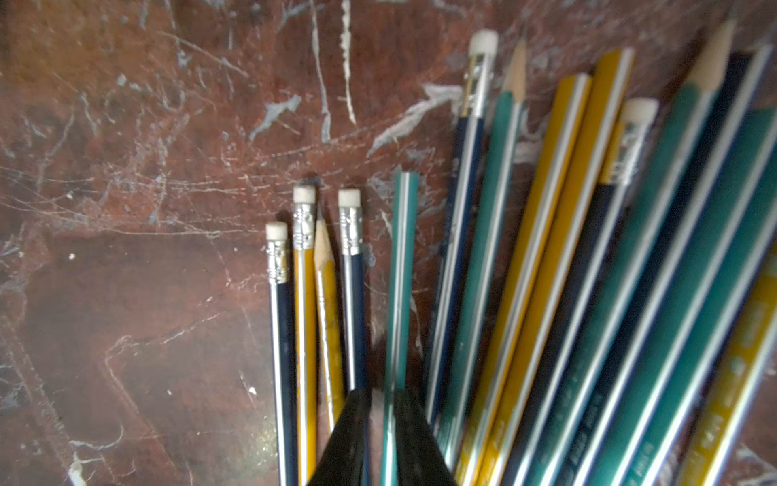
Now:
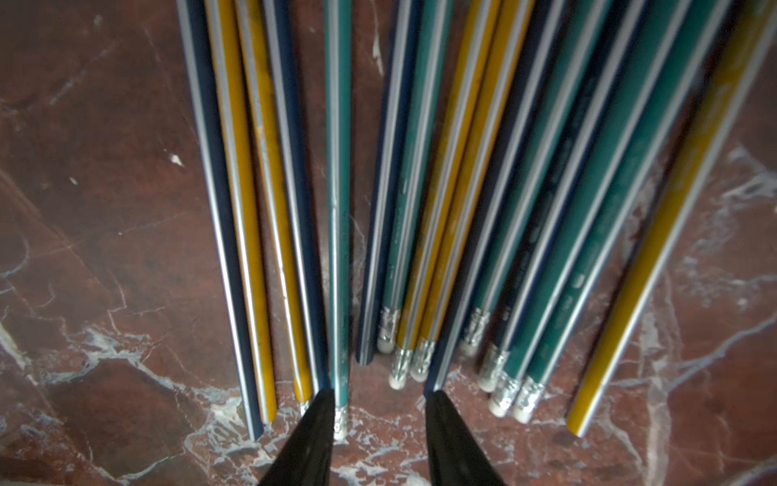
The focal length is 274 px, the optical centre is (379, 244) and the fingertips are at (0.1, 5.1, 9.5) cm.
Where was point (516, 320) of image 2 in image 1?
out of view
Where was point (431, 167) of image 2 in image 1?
[471, 407]
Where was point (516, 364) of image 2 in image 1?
out of view
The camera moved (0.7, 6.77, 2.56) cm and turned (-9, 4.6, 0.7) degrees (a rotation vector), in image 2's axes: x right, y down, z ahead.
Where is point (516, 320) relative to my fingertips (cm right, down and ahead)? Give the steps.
Same point in image 1: out of view, so can't triangulate
Estimated depth ≈ 9.3 cm
Right of the camera ≈ 4.6 cm
Down from the camera ≈ 2.4 cm
From the fingertips = (right, down, depth) - fingertips = (4.6, 2.4, 9.3) - (0.1, 5.1, 9.5) = (4.5, -2.7, -0.2) cm
Would closing now pinch that exact spot? no
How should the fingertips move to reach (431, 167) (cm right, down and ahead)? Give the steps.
Same point in image 1: (471, 407)
Lens distortion: small, but non-square pixels can throw off triangulation
Estimated depth ≈ 8.6 cm
Right of the camera = (x - centre x) * depth / focal length = (431 - 379) * 8.6 / 274 = 1.6 cm
Down from the camera = (y - centre y) * depth / focal length = (167 - 244) * 8.6 / 274 = -2.4 cm
From the fingertips = (right, down, depth) - fingertips = (1.6, -2.4, 8.6) - (0.1, 5.1, 9.5) = (1.5, -7.5, -0.9) cm
Would closing now pinch that exact spot? no
